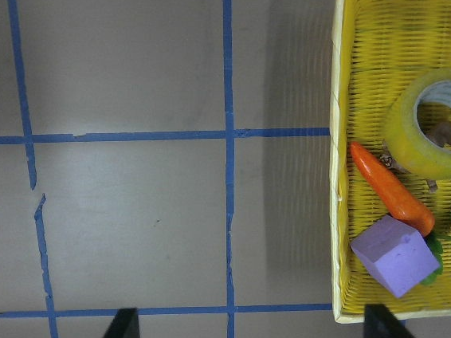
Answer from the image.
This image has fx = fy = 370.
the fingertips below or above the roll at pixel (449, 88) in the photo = Below.
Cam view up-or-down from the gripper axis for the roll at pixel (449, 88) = Up.
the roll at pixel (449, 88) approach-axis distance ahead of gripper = 24.9 centimeters.
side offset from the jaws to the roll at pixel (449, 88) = 22.8 centimeters to the right.
